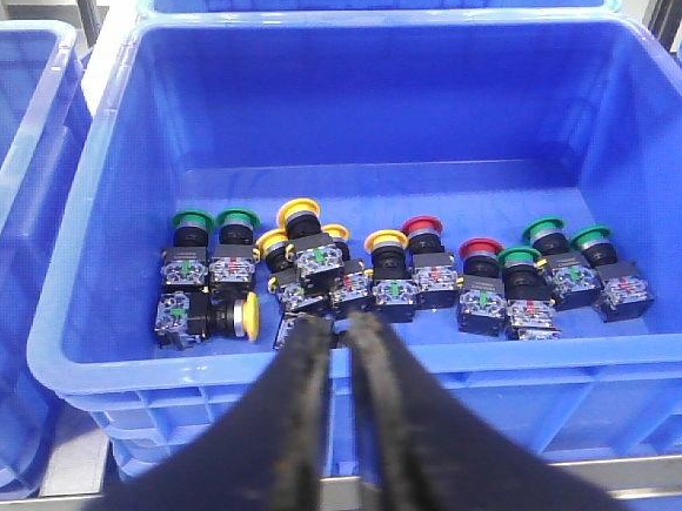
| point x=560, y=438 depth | 38.7cm. |
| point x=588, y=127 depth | 55.1cm. |
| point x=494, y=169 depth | 59.2cm. |
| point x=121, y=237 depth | 37.9cm. |
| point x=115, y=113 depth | 38.4cm. |
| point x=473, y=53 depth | 49.6cm. |
